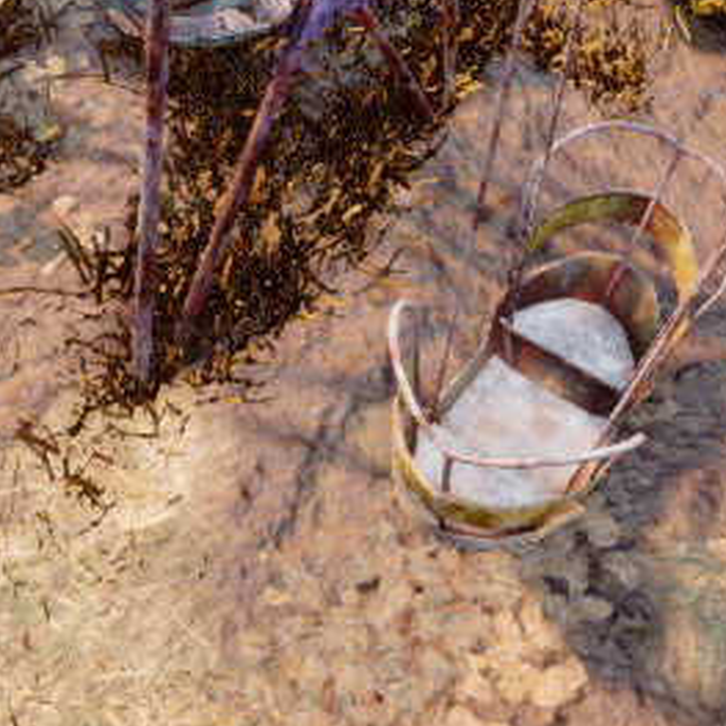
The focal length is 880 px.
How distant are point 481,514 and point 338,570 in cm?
119

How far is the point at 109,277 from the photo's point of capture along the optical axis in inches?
219

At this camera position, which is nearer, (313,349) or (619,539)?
(619,539)

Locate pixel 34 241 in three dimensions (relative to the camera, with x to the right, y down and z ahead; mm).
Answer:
(-1855, -729, 5802)

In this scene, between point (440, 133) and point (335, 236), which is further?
point (440, 133)

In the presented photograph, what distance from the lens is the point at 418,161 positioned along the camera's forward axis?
6.13m

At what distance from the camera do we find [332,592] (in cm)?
448

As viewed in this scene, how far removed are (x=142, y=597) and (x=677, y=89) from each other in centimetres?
545

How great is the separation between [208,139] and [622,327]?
9.45 feet

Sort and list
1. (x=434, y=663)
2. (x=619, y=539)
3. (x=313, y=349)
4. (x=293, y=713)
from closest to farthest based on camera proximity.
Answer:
(x=293, y=713) < (x=434, y=663) < (x=619, y=539) < (x=313, y=349)

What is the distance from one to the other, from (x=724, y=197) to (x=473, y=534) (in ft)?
12.0

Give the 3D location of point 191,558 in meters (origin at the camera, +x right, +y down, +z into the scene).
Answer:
(-0.75, 0.92, 4.48)

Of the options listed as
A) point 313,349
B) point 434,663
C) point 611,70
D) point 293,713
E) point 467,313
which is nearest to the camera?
point 293,713

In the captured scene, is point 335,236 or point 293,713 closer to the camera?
point 293,713

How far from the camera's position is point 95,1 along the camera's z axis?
7.12 m

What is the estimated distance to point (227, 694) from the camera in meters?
4.15

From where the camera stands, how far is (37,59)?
22.1ft

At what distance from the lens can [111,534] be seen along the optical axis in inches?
179

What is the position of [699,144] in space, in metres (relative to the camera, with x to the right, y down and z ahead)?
(2.66, -1.73, 6.55)

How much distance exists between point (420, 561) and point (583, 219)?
2140mm

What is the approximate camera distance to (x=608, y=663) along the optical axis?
4.41 m

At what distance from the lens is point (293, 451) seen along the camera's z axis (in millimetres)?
4812

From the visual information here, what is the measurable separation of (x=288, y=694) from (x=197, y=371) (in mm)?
1782
